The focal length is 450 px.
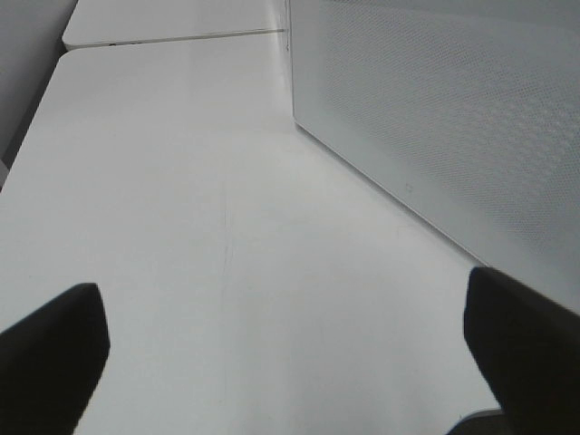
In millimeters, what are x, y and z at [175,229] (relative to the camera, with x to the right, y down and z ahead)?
(-116, 33, 461)

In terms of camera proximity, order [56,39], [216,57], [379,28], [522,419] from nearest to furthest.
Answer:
1. [522,419]
2. [379,28]
3. [216,57]
4. [56,39]

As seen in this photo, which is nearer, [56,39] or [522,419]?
[522,419]

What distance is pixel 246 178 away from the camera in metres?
0.50

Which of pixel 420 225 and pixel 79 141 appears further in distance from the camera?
pixel 79 141

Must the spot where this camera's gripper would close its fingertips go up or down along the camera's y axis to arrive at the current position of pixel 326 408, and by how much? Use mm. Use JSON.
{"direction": "down", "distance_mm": 127}

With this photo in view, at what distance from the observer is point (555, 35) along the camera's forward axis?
252 millimetres

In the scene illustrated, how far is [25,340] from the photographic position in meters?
0.09

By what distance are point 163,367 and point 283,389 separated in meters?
0.10

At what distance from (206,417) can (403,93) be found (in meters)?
0.30

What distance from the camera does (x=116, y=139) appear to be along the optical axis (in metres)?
0.56

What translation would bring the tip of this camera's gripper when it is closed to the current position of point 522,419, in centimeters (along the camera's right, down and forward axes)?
(5.1, 1.7, -2.2)

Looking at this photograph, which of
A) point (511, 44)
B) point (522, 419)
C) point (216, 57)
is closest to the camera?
point (522, 419)

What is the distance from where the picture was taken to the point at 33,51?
0.68 meters

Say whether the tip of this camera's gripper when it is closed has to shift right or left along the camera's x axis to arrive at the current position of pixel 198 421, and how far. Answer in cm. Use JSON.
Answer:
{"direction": "left", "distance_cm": 6.8}

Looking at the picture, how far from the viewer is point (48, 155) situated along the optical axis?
54.7cm

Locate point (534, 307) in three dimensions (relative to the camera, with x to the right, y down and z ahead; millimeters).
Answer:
(52, 23, 95)

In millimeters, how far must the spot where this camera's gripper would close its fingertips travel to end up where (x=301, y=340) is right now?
270

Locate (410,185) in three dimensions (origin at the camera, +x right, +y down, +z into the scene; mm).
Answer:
(117, -12, 427)

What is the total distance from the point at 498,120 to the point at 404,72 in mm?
84

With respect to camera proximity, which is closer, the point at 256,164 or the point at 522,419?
the point at 522,419

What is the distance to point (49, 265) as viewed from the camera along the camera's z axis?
443mm

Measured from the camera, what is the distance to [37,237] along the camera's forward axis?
0.47 metres

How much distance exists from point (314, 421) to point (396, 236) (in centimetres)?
18.7

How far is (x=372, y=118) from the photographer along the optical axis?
0.42 metres

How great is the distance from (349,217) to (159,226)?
0.20 meters

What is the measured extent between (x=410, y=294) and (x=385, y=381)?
80 mm
